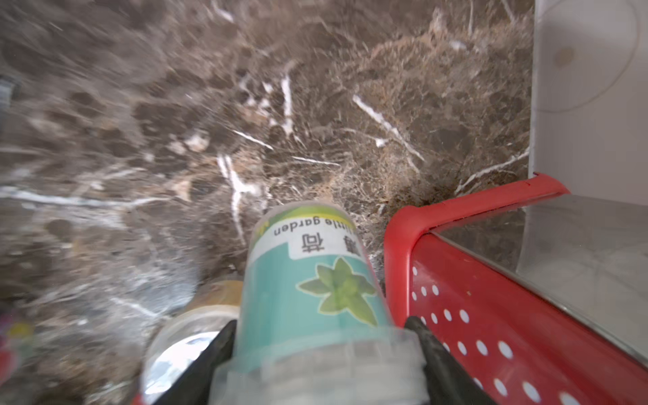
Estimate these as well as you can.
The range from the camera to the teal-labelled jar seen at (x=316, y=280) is 73 mm.
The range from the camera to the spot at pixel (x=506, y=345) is 106 mm.
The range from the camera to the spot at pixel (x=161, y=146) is 163 mm.
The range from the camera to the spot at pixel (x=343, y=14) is 170 mm.
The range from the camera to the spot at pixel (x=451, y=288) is 137 mm.
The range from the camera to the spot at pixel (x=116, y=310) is 179 mm.
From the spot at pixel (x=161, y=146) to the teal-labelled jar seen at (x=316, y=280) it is 157 mm.
